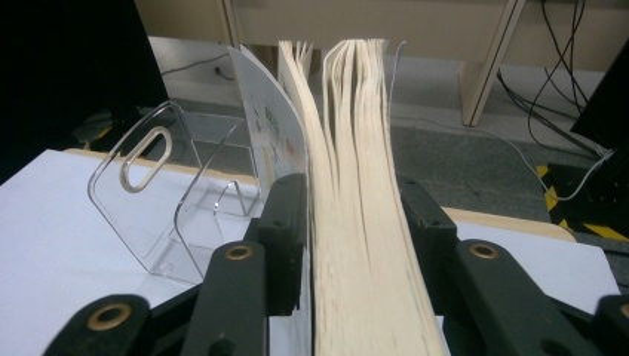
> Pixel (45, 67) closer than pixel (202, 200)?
nope
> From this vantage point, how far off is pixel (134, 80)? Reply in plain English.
About 1.43m.
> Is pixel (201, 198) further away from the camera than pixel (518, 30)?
nope
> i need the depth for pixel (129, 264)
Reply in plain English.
Close to 0.37m.
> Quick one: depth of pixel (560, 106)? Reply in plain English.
About 1.67m from the camera.
